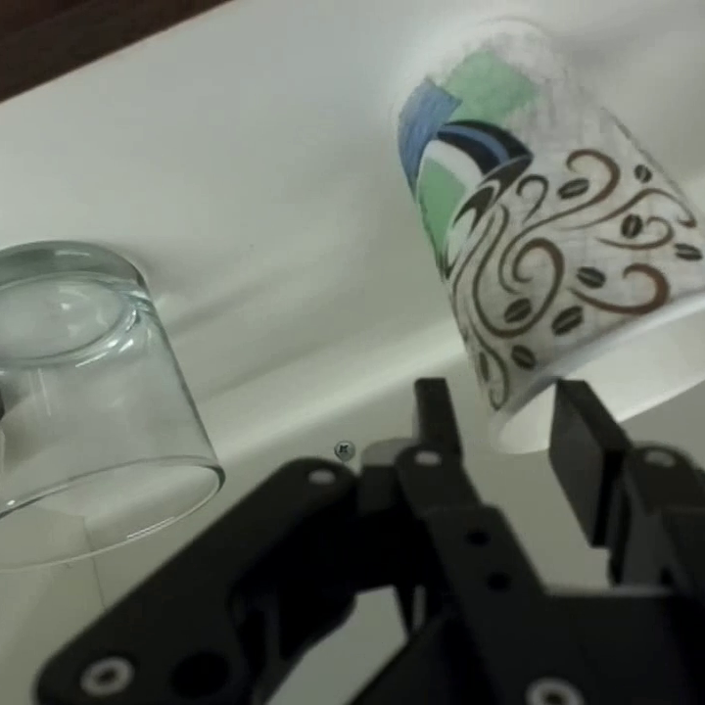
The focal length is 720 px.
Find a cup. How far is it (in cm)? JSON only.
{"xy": [602, 295], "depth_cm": 17.0}
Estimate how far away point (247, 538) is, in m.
0.103
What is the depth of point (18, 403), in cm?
21.0
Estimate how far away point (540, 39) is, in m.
0.229
